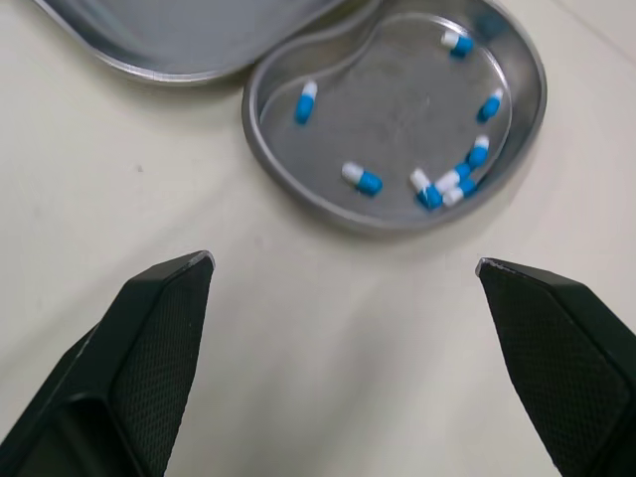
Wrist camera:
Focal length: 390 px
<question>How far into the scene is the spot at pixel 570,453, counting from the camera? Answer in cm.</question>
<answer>About 6.7 centimetres</answer>
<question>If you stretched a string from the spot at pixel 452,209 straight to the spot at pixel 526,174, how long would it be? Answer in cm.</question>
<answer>About 7.2 centimetres</answer>
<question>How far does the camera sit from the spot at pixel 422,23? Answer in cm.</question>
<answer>About 22.5 centimetres</answer>
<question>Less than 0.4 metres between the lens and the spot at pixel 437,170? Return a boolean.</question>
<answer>True</answer>
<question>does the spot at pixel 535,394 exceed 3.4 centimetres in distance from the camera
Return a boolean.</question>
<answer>True</answer>
